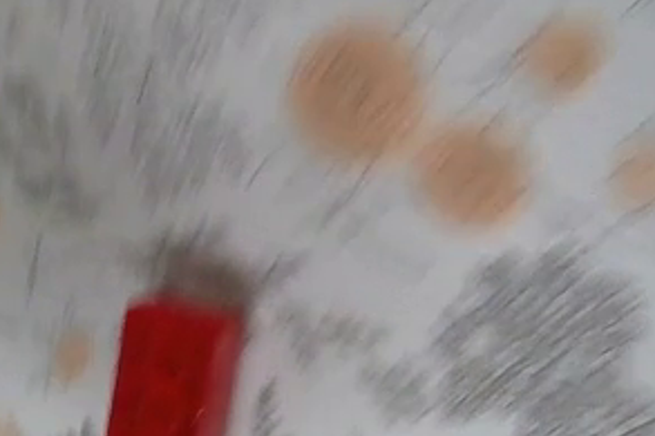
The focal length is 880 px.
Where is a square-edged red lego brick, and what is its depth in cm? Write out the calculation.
Location: (182, 347)
Edges: (118, 374), (232, 396)
Apparent size = √((232 − 118)² + (396 − 374)²) = 116 px
Real size ≈ 3.5 cm
Distance from the camera = focal length × real size / apparent size = 880 × 3.5 / 116 = 26.6 cm
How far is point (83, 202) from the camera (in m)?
0.296
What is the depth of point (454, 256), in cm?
24.6
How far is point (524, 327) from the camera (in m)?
0.239
